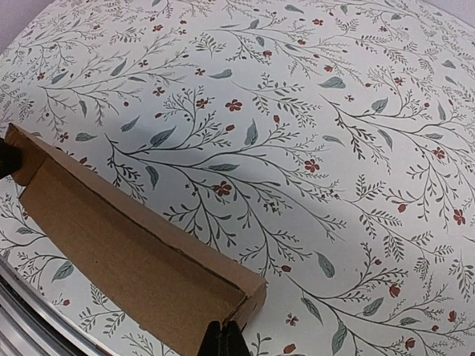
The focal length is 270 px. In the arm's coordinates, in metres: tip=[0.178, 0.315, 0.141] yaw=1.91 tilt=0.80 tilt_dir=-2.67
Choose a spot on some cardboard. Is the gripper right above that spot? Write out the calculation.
Cardboard: at (171, 282)
Where the gripper would land: (242, 308)
Gap right in the picture: about -0.029 m
Gap up in the picture: about 0.020 m
Picture right, in the arm's axes = (cos(yaw), sin(yaw)) = (cos(1.91), sin(1.91)) = (-0.333, 0.943)
Picture up, in the arm's axes = (-sin(yaw), cos(yaw)) = (-0.943, -0.333)
Move = gap right * picture right + gap up * picture up = -0.029 * (-0.333, 0.943) + 0.020 * (-0.943, -0.333) = (-0.009, -0.034) m
Target = tip + move = (0.178, 0.315) + (-0.009, -0.034) = (0.169, 0.281) m
Distance to move = sqrt((-0.009)^2 + (-0.034)^2) = 0.035 m
Lined up (within 0.02 m)? 0.035 >= 0.02, so no
